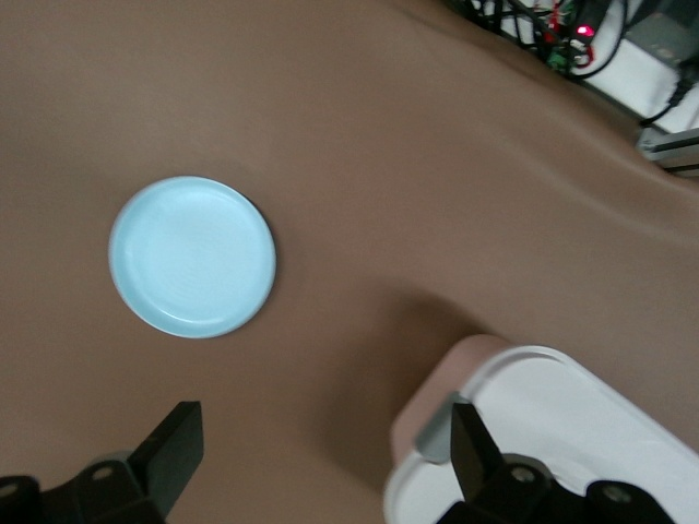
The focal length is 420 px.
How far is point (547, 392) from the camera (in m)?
0.383
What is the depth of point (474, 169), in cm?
51.1
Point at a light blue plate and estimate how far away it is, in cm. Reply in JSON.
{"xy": [192, 262], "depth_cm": 49.6}
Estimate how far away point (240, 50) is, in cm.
47.9
